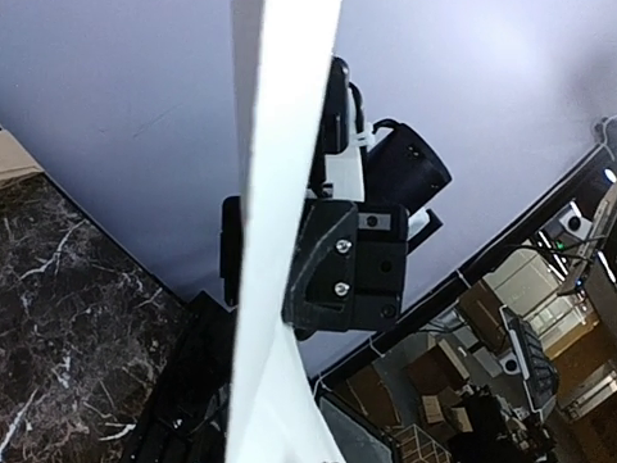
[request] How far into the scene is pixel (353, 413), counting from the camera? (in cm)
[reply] approximately 86.3 centimetres
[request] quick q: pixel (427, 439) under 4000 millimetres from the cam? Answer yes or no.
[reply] yes
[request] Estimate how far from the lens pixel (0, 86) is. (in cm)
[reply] approximately 63.6 centimetres
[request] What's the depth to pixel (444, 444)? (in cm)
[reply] approximately 317.5 centimetres
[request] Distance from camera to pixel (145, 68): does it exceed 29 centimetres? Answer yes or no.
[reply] yes
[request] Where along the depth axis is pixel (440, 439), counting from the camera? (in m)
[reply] approximately 3.155 metres
